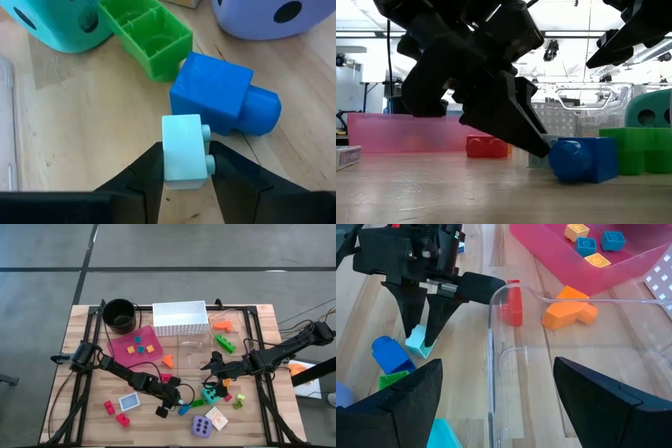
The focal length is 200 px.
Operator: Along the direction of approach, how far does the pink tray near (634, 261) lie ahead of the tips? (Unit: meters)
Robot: Roughly 0.216 m ahead of the tips.
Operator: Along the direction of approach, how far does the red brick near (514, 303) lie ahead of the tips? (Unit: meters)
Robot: Roughly 0.187 m ahead of the tips.
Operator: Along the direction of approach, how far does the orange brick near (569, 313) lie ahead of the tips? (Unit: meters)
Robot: Roughly 0.173 m ahead of the tips.
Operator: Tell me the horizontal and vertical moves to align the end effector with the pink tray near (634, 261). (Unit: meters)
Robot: 0.208 m to the right and 0.054 m up to line up with the pink tray near (634, 261).
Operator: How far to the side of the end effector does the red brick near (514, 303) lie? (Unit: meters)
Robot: For the red brick near (514, 303): 0.032 m to the right.
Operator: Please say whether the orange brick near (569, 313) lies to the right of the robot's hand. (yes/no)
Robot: yes
